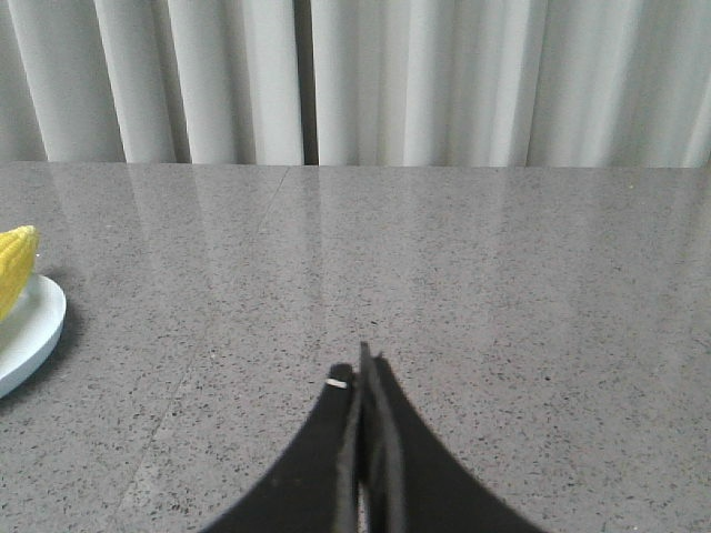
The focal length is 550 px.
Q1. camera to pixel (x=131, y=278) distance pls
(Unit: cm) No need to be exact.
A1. 47 centimeters

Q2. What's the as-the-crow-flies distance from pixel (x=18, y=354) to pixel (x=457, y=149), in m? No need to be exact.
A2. 0.55 meters

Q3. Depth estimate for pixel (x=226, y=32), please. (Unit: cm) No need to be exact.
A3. 69 centimeters

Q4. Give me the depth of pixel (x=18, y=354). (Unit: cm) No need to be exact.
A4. 38 centimeters

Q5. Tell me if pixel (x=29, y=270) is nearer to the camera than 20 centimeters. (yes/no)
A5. no

